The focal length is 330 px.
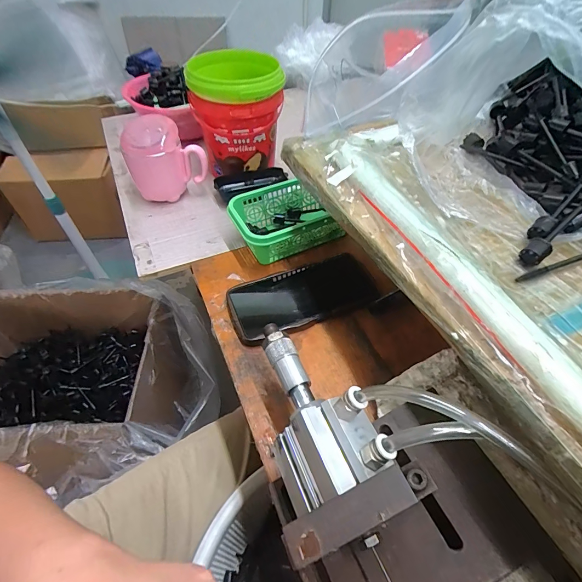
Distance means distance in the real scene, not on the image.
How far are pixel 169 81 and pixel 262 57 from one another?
19.5 centimetres

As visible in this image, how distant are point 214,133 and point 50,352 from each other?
65.6 cm

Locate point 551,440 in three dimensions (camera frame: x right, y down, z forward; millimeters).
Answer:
(125, 72, 161)

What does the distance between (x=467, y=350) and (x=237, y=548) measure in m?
0.438

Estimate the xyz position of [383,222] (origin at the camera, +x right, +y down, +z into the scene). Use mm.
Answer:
(72, -54, 260)

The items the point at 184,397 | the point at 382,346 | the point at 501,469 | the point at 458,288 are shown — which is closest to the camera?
the point at 458,288

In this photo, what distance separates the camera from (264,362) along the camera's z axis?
1.113 ft

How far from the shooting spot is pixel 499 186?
0.284 metres

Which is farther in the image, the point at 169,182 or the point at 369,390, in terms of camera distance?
the point at 169,182

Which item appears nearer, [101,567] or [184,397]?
[101,567]

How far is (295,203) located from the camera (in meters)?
0.467

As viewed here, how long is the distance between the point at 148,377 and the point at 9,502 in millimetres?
429

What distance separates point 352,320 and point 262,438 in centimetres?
15.1

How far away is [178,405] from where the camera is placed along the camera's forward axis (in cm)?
67.6

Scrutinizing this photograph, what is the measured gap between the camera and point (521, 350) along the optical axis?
0.177m

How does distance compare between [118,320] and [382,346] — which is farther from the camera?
[118,320]

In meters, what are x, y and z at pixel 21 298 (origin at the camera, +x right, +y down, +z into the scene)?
(-0.592, 0.017, 0.735)

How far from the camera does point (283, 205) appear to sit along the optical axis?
46.1 cm

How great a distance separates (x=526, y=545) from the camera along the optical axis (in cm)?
20.0

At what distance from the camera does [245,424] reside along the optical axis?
1.586 ft

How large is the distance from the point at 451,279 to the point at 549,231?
0.311 ft

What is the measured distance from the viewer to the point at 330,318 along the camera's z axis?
36.8cm

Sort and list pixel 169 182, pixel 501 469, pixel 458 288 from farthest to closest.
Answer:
1. pixel 169 182
2. pixel 501 469
3. pixel 458 288
